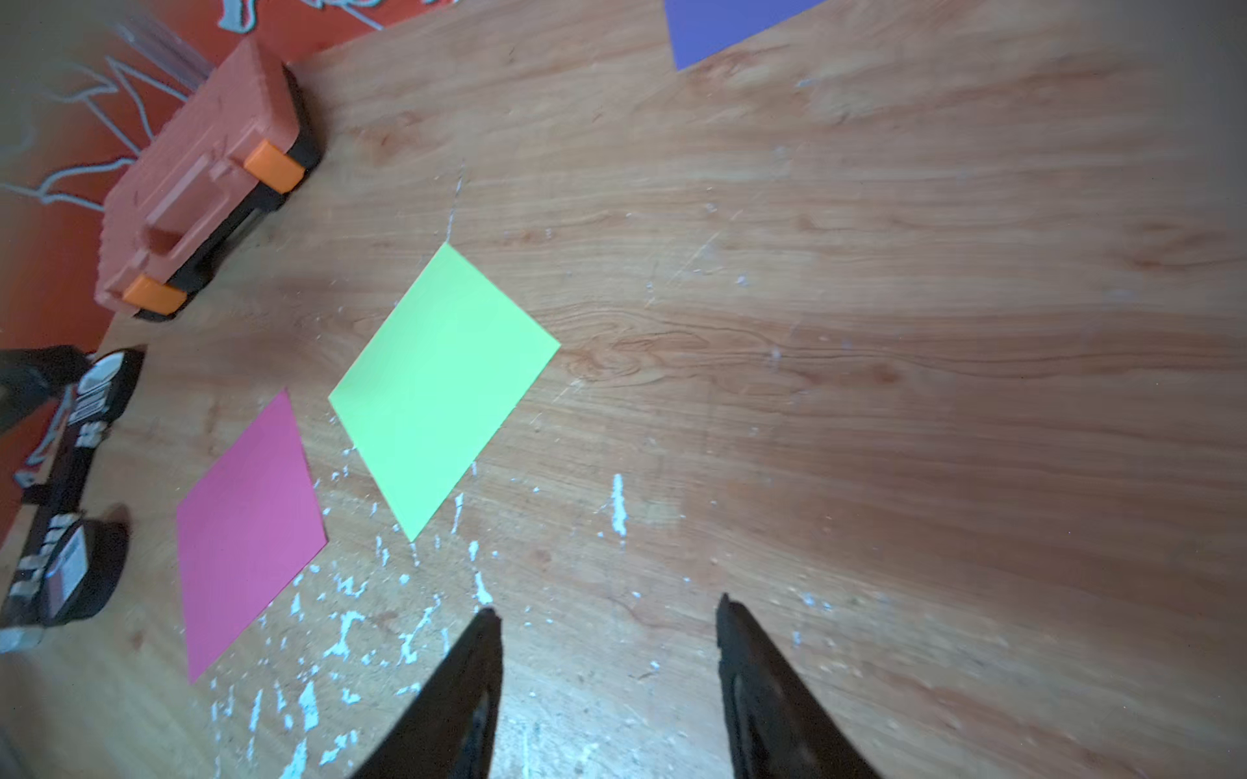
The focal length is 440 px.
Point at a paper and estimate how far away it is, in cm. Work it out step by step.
Location: (456, 355)
Edge pixels: (370, 469), (503, 293)
Apparent size = √((503 - 370)² + (469 - 293)²) = 221 px
True size ≈ 14.4 cm
Depth = focal length × true size / apparent size = 440 × 14.4 / 221 = 28.7 cm
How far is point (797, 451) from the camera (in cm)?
19.8
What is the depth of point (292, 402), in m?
0.352
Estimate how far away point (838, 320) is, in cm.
20.7
